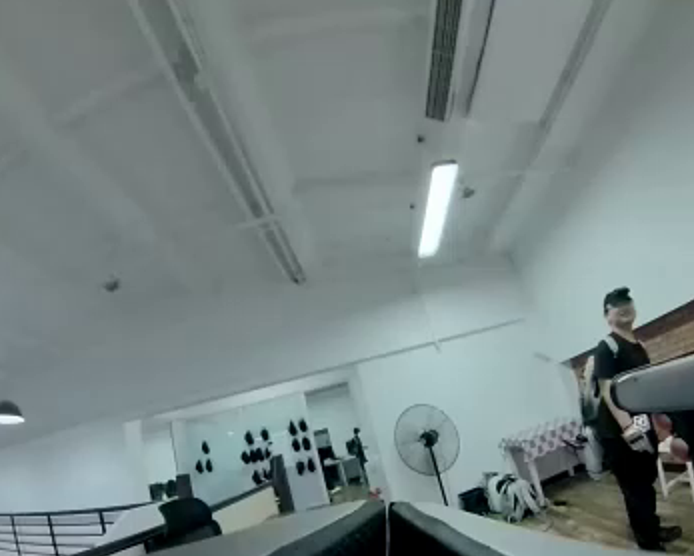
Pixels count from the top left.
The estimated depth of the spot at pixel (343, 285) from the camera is 13.1 feet.
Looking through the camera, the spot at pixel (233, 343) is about 12.1 feet away.
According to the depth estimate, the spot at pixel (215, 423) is 16.5 feet from the camera.
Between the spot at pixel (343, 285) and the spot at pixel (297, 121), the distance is 7.1 feet.
